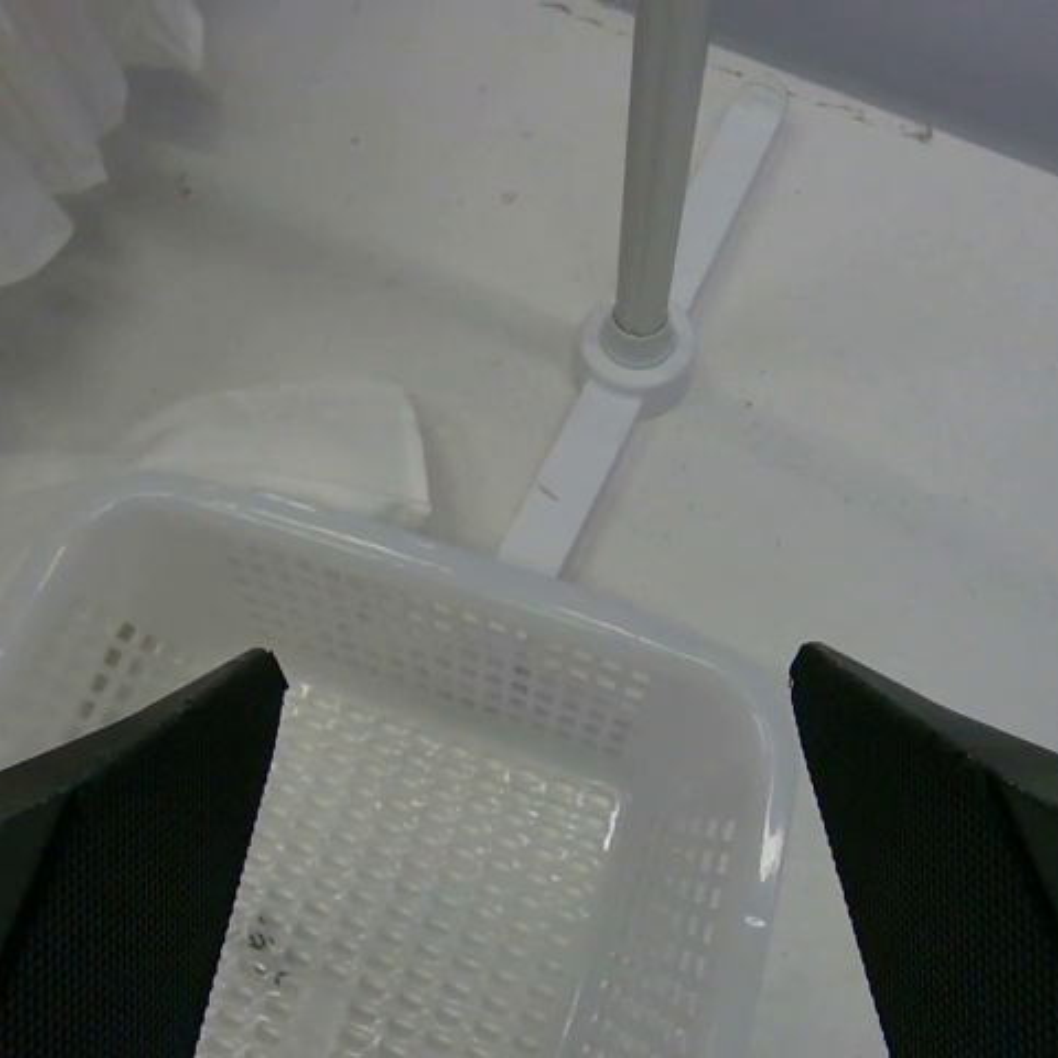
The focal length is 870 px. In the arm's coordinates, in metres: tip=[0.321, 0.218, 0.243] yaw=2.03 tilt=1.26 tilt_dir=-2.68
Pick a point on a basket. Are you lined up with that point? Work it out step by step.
Basket: at (523, 816)
Spot straight below the gripper: (552, 790)
Error right in the picture ≈ -0.013 m
Error up in the picture ≈ -0.010 m
Picture right, in the arm's axes = (cos(yaw), sin(yaw)) = (cos(2.03), sin(2.03)) = (-0.443, 0.896)
Picture up, in the arm's axes = (-sin(yaw), cos(yaw)) = (-0.896, -0.443)
Move = error right × picture right + error up × picture up = -0.013 × (-0.443, 0.896) + (-0.010) × (-0.896, -0.443) = (0.015, -0.007) m
Goal = tip + move = (0.321, 0.218) + (0.015, -0.007) = (0.336, 0.211) m
Distance to move = √(0.015² + (-0.007)²) = 0.017 m
Lined up (within 0.02 m)? 0.017 < 0.02, so yes
